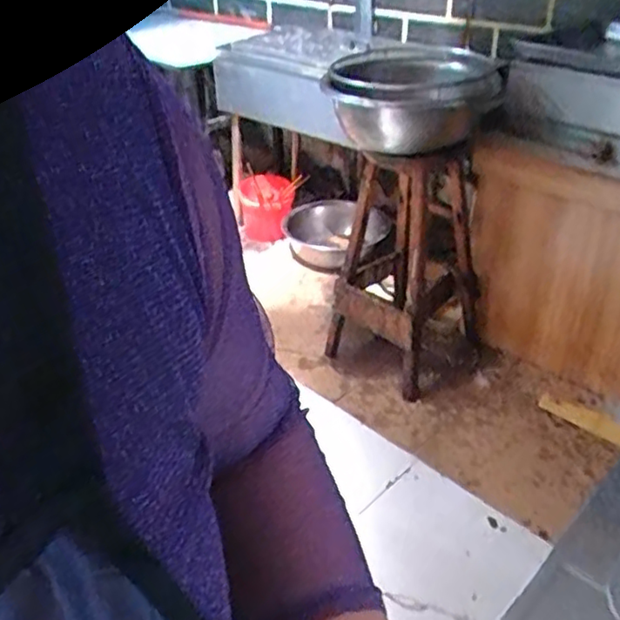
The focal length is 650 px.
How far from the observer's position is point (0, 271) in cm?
18.0

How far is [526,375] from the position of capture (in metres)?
1.80

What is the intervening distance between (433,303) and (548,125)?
1.941 feet

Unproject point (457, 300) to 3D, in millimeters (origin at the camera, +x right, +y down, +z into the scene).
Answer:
(459, -28, 2012)

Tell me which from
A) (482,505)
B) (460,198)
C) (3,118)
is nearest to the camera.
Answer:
(3,118)

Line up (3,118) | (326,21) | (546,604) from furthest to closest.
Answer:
1. (326,21)
2. (546,604)
3. (3,118)

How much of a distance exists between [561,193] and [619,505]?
0.95 m

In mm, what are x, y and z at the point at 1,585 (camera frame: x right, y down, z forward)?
(-78, 69, 162)

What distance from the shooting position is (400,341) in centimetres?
175.8

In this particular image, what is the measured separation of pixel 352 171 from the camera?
274.5 centimetres

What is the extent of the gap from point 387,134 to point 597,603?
116.2cm

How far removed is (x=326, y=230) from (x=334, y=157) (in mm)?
491

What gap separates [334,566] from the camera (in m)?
0.36

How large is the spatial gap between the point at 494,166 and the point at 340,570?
1.69m

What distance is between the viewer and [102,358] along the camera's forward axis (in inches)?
7.72

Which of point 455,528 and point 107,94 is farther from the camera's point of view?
point 455,528

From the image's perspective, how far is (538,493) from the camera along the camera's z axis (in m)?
1.55

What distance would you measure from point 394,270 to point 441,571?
0.87 meters

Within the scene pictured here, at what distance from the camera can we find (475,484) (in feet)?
5.37

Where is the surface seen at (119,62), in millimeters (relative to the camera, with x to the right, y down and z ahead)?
(-64, -84, 219)

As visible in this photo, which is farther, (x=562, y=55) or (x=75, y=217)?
(x=562, y=55)

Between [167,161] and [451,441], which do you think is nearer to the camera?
[167,161]

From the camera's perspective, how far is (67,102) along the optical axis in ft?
0.66
